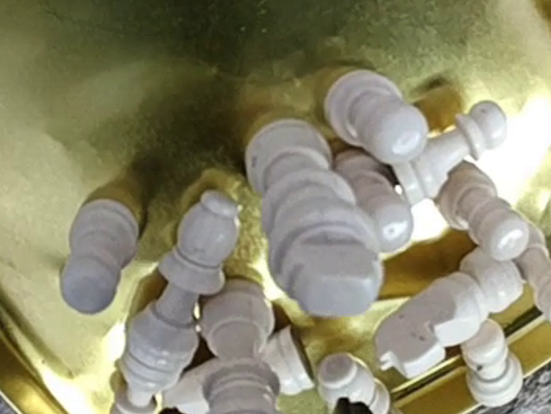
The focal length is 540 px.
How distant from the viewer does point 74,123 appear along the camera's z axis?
10.9 centimetres

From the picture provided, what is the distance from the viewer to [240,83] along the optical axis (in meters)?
0.11

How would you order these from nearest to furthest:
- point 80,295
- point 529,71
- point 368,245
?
point 368,245 → point 80,295 → point 529,71

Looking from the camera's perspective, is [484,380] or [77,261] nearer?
[77,261]

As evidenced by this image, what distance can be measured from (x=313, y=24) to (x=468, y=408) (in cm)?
11.0

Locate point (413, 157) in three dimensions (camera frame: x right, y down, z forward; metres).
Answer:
(0.026, -0.009, 0.100)

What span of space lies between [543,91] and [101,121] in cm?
10.5

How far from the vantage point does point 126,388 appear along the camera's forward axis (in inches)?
4.97

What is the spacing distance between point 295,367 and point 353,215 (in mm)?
65

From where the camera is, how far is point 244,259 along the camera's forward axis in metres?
0.13

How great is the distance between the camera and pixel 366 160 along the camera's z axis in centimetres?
11.1

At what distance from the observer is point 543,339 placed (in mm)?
141

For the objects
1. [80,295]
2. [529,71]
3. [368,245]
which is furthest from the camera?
[529,71]

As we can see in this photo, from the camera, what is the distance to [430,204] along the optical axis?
0.418ft

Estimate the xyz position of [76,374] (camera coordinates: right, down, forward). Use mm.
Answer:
(-52, 45, 133)

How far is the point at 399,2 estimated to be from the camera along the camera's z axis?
4.28 inches

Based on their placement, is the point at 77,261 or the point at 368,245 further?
the point at 77,261

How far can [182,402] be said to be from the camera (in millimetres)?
129

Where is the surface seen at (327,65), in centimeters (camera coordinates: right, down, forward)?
(1.1, -3.0, 11.2)

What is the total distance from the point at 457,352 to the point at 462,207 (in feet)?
0.17

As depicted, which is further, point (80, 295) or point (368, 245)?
point (80, 295)

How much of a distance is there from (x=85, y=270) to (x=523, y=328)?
0.12 metres
